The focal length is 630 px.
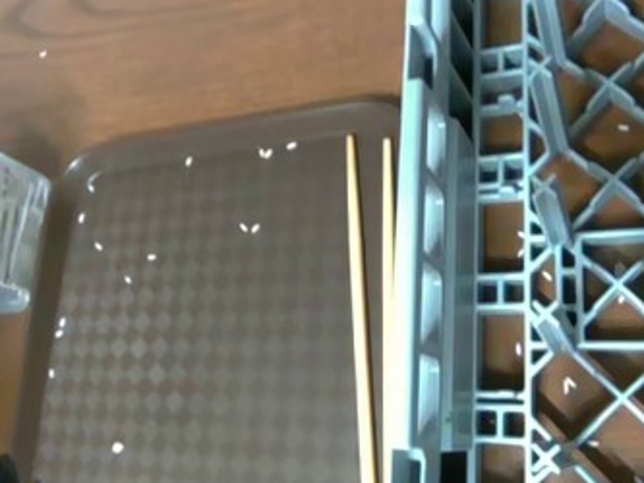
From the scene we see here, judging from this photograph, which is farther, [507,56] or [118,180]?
[118,180]

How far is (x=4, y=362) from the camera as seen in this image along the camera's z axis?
485 millimetres

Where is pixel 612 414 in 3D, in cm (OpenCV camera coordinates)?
(13.8, 8.2, 28.7)

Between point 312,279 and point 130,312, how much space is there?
0.465ft

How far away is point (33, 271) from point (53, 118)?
137 millimetres

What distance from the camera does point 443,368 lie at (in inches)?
10.62

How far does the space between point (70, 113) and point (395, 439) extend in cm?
41.9

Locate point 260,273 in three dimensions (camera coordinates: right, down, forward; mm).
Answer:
(-39, 21, 401)

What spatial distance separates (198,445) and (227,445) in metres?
0.021

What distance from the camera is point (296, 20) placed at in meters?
0.453

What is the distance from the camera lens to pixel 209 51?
1.584 feet

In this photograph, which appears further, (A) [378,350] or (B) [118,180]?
(B) [118,180]

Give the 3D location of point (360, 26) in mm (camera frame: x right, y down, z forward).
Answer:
(27, -144, 427)

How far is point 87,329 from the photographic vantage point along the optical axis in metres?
0.453

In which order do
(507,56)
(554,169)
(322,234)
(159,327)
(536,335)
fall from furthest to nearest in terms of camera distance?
(159,327) > (322,234) > (507,56) > (554,169) > (536,335)

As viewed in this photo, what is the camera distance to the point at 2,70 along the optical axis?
592 mm

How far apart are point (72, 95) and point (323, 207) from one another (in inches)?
10.74

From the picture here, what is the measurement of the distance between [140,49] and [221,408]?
30.0 centimetres

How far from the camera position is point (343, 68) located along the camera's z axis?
422mm

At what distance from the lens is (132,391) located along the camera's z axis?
0.420m

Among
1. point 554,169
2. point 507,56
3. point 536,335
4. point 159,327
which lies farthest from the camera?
point 159,327

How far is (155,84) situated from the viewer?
49.8 cm

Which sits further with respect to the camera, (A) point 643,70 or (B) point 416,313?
(A) point 643,70
